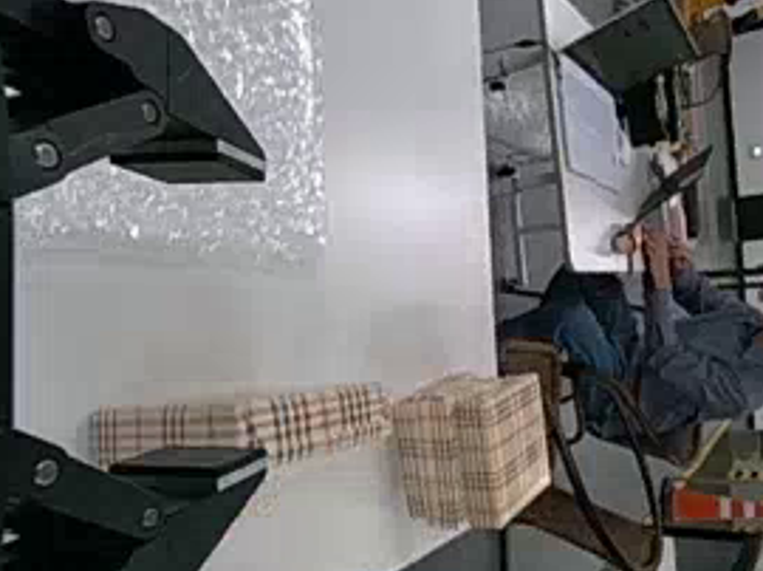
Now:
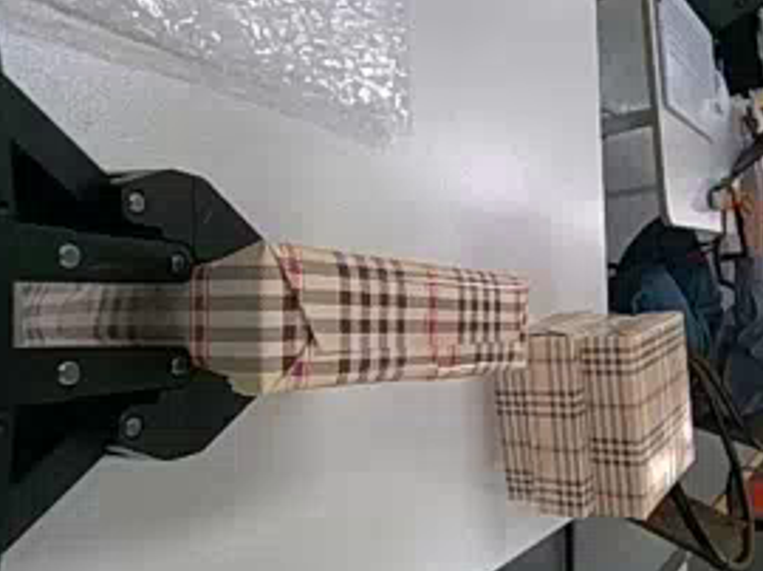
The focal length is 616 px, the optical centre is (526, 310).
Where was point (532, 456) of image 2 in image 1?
[423, 486]
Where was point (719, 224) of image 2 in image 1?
[624, 265]
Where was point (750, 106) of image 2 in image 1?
[656, 152]
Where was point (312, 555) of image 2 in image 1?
[261, 561]
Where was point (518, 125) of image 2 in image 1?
[415, 235]
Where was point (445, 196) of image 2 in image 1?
[355, 301]
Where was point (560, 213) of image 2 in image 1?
[452, 295]
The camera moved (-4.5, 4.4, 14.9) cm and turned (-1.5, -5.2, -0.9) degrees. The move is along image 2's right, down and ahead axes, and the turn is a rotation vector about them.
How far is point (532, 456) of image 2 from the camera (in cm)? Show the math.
Match in image 1: (423, 486)
Lens distortion: small
Corrected for the turn = (423, 486) rotated by (1.5, 5.2, 0.9) degrees = (478, 466)
Disparity in x = 478 - 532 = -54 px
Pixels from centre = 478 - 526 = -48 px
Depth = (focal length × move right - pixels from centre × move ahead) / disparity = (616 × (-4.5) - (-48) × 14.9) / (-54) = (-2772 - (-715.2)) / (-54) = -2056.8 / (-54) = 38.1 cm
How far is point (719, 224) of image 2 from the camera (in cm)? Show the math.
Match in image 1: (624, 265)
Lens distortion: small
Corrected for the turn = (624, 265) rotated by (1.5, 5.2, 0.9) degrees = (683, 250)
Disparity in x = 683 - 719 = -36 px
Pixels from centre = 683 - 526 = 157 px
Depth = (focal length × move right - pixels from centre × move ahead) / disparity = (616 × (-4.5) - 157 × 14.9) / (-36) = (-2772 - 2339.3) / (-36) = -5111.3 / (-36) = 142.0 cm
